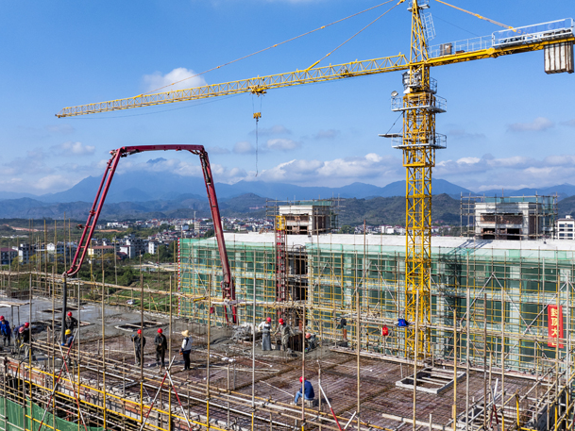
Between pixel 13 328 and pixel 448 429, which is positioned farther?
pixel 13 328

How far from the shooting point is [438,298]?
27.8m

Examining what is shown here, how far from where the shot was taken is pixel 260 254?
31.9 metres

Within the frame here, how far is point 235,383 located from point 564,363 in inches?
319

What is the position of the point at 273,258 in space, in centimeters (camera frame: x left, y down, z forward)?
(85, 255, 3138)

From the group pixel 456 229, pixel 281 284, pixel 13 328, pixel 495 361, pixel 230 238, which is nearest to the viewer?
pixel 13 328

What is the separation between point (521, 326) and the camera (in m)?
23.5

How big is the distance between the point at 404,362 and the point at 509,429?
5.83m

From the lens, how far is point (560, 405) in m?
12.5

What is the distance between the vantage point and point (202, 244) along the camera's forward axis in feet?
115

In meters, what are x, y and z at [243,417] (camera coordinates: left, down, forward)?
(0.87, 3.94, 10.30)

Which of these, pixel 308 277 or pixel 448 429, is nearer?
pixel 448 429

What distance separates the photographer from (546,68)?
28.3 m

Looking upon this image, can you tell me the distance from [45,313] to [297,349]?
1195cm

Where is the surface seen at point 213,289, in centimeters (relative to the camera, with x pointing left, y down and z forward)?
(431, 431, 3104)

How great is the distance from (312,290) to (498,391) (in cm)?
1697

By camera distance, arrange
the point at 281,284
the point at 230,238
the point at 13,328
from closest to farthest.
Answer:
1. the point at 13,328
2. the point at 281,284
3. the point at 230,238

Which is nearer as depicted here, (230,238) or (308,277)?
(308,277)

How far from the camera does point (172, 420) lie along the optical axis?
9.89m

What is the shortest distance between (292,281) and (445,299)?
812cm

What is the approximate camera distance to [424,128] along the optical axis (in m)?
29.5

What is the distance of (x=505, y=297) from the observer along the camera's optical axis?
79.2 ft

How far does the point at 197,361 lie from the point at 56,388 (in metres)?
4.25
